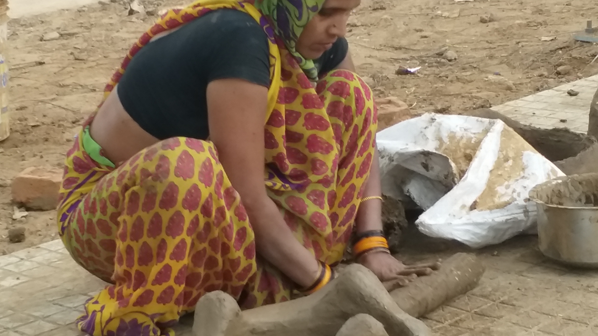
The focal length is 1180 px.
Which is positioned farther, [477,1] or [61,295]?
[477,1]

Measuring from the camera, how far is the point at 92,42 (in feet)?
24.8

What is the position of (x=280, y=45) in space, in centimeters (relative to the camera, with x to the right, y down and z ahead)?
(-5, -33, 314)

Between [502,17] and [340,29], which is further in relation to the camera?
[502,17]

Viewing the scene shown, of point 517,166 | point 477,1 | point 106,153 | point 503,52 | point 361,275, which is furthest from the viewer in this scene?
point 477,1

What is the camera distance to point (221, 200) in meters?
2.98

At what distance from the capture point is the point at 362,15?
315 inches

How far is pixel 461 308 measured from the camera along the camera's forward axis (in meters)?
3.39

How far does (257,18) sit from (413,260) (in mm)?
1116

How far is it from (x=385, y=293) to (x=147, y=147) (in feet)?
2.63

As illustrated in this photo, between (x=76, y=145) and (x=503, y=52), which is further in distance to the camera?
(x=503, y=52)

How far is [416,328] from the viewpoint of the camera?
2595 mm

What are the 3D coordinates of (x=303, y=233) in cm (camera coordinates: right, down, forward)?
(1, 19, 335)

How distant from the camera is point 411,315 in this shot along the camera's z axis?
3070 mm

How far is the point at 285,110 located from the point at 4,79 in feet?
9.33

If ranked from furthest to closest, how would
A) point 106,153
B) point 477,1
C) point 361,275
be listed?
1. point 477,1
2. point 106,153
3. point 361,275

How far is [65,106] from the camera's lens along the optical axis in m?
6.27

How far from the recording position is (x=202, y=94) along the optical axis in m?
3.09

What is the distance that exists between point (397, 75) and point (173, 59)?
3617mm

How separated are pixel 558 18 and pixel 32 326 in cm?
488

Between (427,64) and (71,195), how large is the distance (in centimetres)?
372

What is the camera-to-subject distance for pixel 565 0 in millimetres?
7912

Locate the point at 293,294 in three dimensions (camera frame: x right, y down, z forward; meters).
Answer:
(-0.02, 0.35, 3.28)
